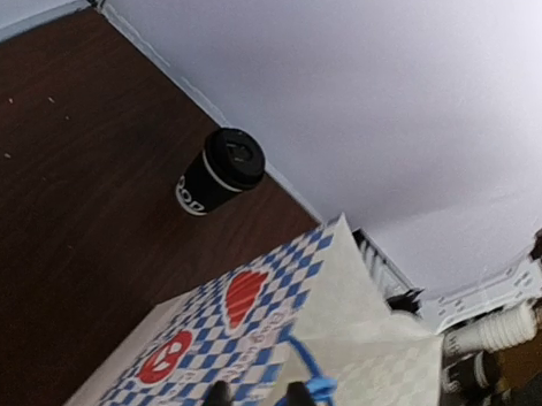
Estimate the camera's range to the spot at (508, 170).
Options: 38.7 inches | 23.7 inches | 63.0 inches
23.7 inches
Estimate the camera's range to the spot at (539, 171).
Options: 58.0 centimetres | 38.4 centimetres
58.0 centimetres
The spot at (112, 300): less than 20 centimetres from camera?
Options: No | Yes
No
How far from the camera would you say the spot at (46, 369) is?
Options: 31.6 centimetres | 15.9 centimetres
31.6 centimetres
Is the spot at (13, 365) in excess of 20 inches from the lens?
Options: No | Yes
No
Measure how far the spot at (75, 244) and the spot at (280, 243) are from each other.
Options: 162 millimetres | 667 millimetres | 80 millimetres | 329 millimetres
329 millimetres
